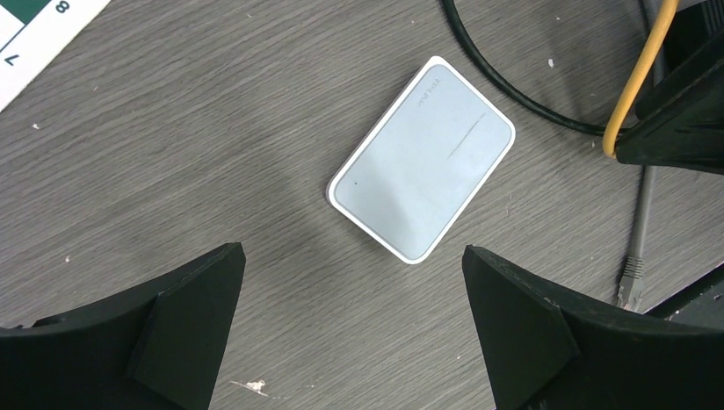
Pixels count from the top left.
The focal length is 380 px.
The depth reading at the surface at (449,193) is 21.6 centimeters.
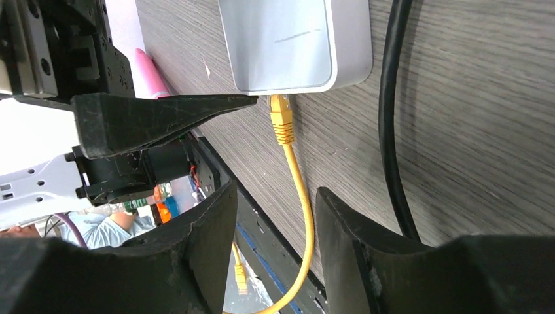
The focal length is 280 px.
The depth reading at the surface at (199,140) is 39.4 centimeters.
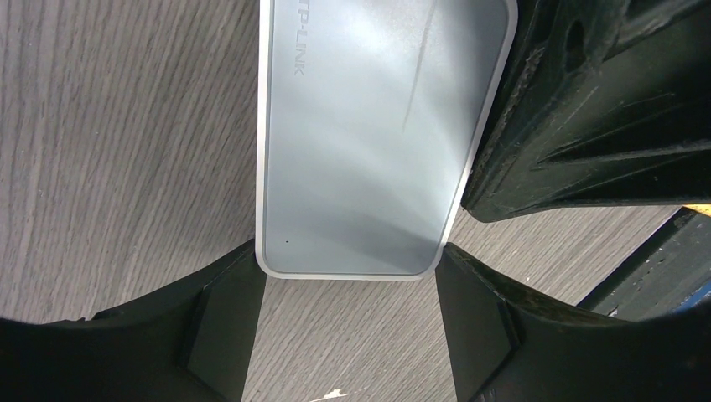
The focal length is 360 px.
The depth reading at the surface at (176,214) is 13.7 centimeters.
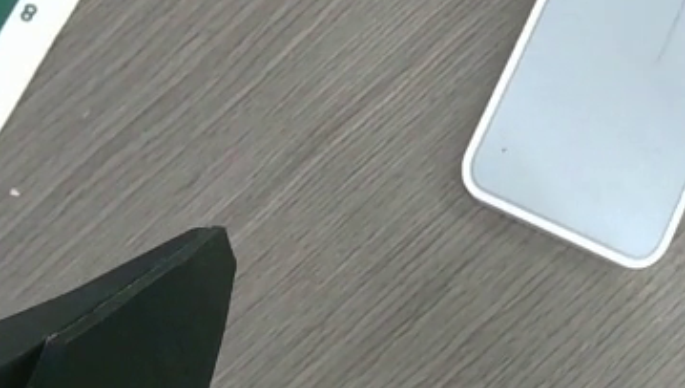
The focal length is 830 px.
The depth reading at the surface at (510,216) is 26.3 centimeters.
